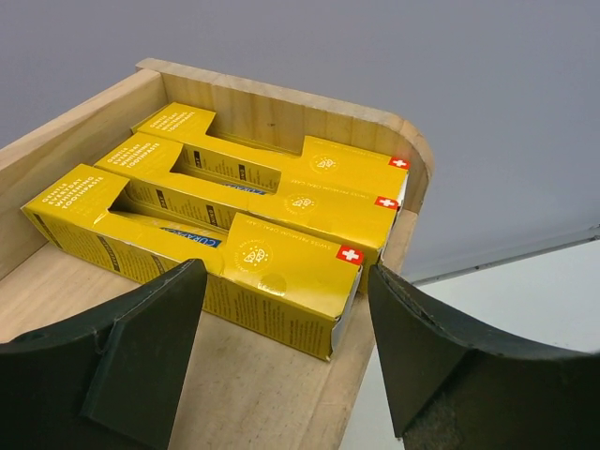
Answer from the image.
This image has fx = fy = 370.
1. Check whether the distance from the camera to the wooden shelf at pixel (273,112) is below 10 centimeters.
no
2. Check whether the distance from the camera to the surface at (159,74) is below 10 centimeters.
no
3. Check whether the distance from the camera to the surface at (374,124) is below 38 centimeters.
yes
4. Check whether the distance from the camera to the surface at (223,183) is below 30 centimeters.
yes
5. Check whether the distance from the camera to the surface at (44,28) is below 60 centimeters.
yes
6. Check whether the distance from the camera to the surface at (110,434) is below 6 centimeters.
no
